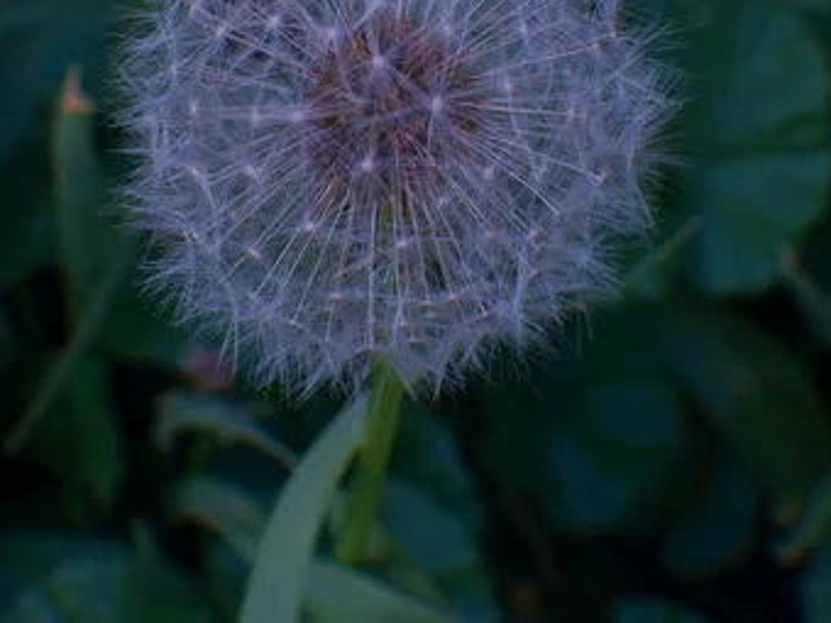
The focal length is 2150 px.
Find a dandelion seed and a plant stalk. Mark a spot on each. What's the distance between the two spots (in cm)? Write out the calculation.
Dandelion seed: pixel (387, 118), depth ≈ 18.3 cm
Plant stalk: pixel (370, 465), depth ≈ 19.3 cm
Gap across the image ≈ 3.1 cm
Depth gap = 19.3 - 18.3 = 1.0 cm
Distance = √(gap across the image² + depth gap²) = √(3.1² + 1.0²) = 3.3 cm
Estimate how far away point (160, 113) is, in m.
0.191
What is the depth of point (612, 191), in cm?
18.8
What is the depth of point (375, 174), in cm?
18.2
